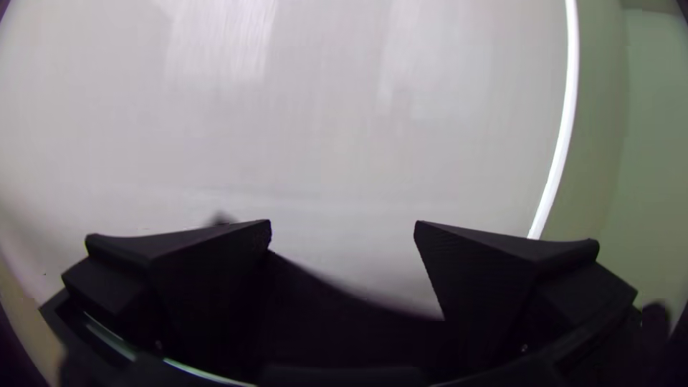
Could you tell me how far apart the spot at column 274, row 112 and the spot at column 214, row 54 really are? [millimetres] Just the number.
Answer:
92
Of the two, the spot at column 144, row 106 and the spot at column 502, row 137, which is closest to the camera?
Answer:
spot at column 144, row 106
Please compare the spot at column 340, row 236 and the spot at column 214, row 54 and say which is nearer to the camera.
Answer:
spot at column 214, row 54
